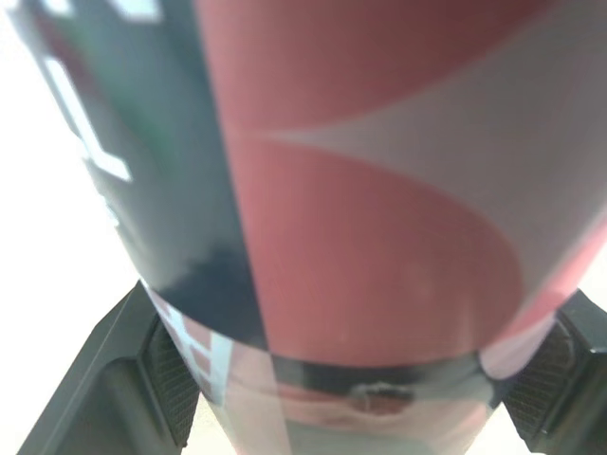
1. Checking: how far is the tube at (379, 218) from point (140, 379) in cm? Round it.
5 cm
2. Can you tell if point (177, 409) is closer to the camera than the tube at (379, 218)? Write 1 for yes and 0 for no.
0
3. Give the depth of point (335, 263) relative to the camera. (Unit: cm) Round it.
5 cm
4. I'd like the distance from the camera to point (108, 56). (Unit: cm) Round it.
4 cm
5. Which is more close to camera, point (140, 379) or point (519, 66)?
point (519, 66)
6. In the actual world, point (519, 66) is how far from point (177, 409) in cm? Round it.
7 cm
7. Find the depth of point (208, 93). (Unit: cm) Round it.
4 cm
8. If you stretched a string from point (424, 208) straight to point (108, 56), how long would it be in cm? Round it.
4 cm
